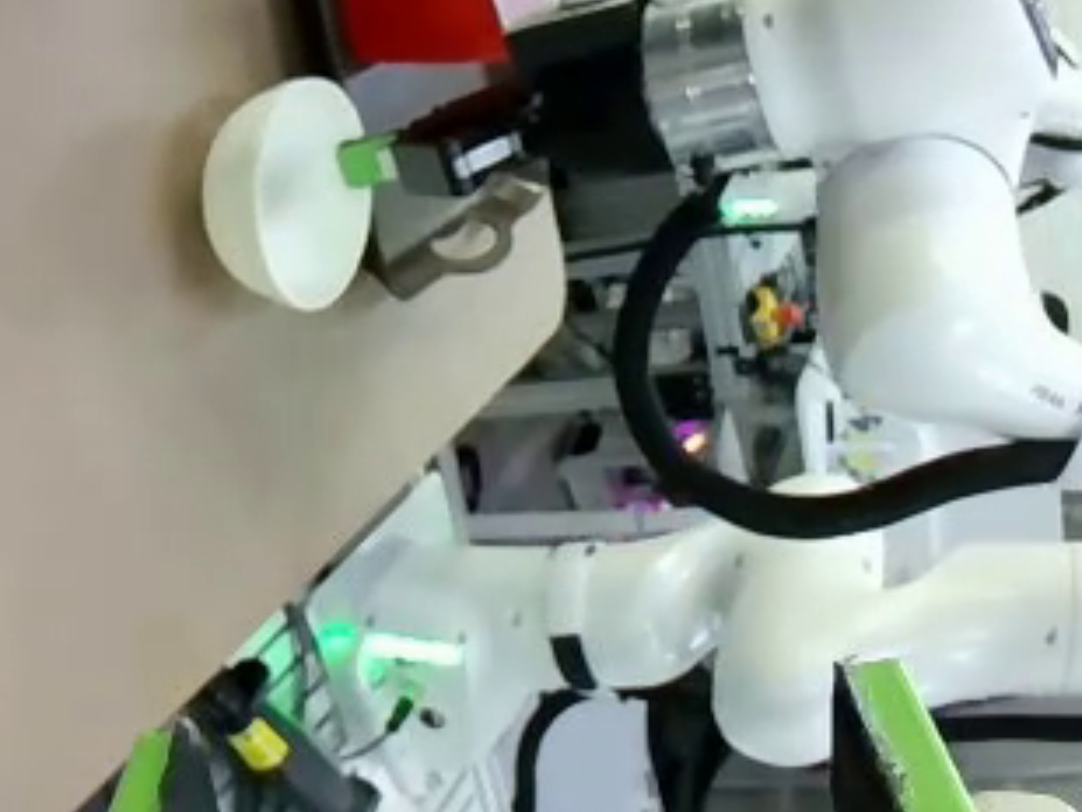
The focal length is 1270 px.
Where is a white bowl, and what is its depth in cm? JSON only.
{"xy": [285, 222], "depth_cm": 60.4}
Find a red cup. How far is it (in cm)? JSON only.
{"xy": [411, 5], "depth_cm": 72.3}
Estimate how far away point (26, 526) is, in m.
0.482
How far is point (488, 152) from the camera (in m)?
0.597
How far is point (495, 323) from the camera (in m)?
0.931
